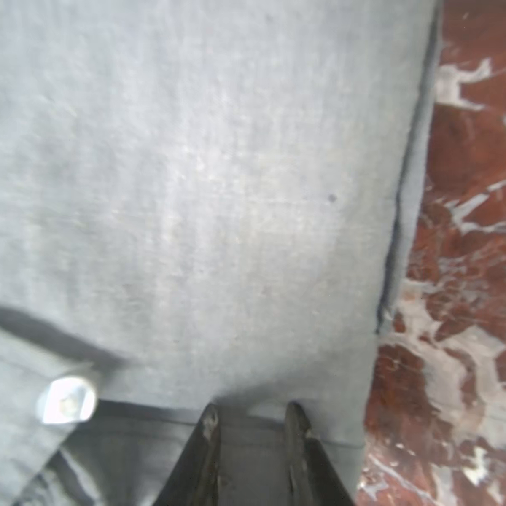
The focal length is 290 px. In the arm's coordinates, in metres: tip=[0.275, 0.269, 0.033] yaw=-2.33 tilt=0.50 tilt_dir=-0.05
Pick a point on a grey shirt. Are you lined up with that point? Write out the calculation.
Grey shirt: pixel (140, 178)
Going straight down, the gripper lands at: (252, 406)
Error right in the picture ≈ -0.030 m
Error up in the picture ≈ 0.072 m
Picture right, in the arm's axes = (cos(yaw), sin(yaw)) = (cos(-2.33), sin(-2.33)) = (-0.688, -0.725)
Picture up, in the arm's axes = (-sin(yaw), cos(yaw)) = (0.725, -0.688)
Move = error right · picture right + error up · picture up = -0.030 · (-0.688, -0.725) + 0.072 · (0.725, -0.688) = (0.073, -0.028) m
Target = tip + move = (0.275, 0.269) + (0.073, -0.028) = (0.348, 0.241) m
Length of the move = √(0.073² + (-0.028)²) = 0.078 m
Lined up (within 0.02 m)? 0.078 ≥ 0.02, so no
